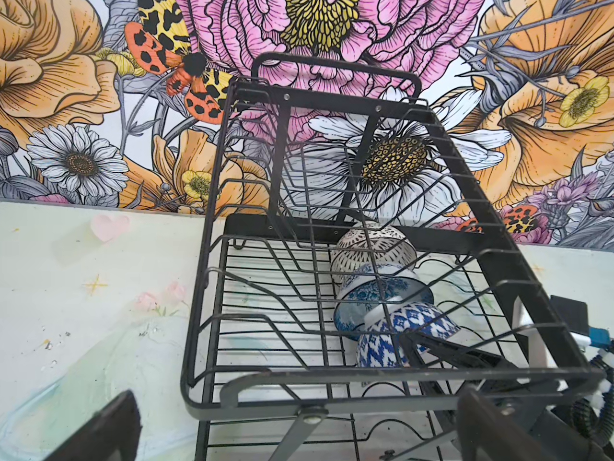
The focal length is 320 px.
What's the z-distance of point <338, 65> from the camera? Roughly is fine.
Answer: approximately 31 cm
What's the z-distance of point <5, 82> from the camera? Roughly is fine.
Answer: approximately 37 cm
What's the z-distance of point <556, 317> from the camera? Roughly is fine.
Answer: approximately 19 cm
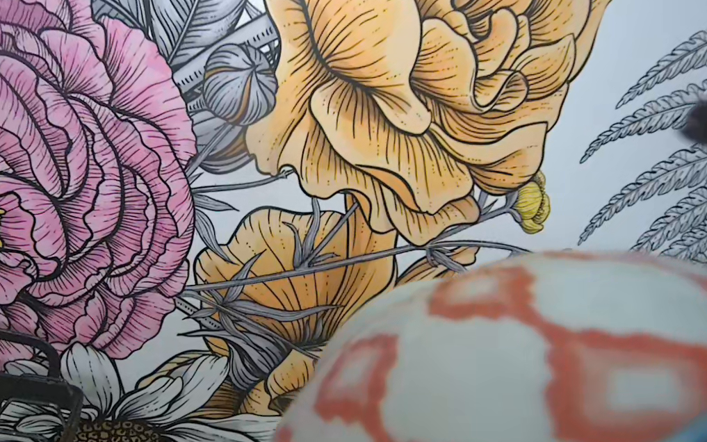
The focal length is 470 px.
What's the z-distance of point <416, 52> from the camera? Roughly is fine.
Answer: approximately 35 cm
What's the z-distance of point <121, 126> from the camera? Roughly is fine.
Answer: approximately 30 cm
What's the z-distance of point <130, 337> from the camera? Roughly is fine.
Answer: approximately 34 cm
